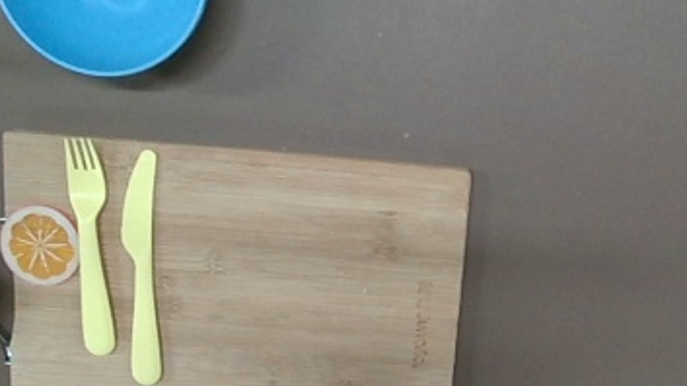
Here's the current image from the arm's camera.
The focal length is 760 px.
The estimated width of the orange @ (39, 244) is 2.1 inches.
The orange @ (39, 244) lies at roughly 21.1 inches from the camera.
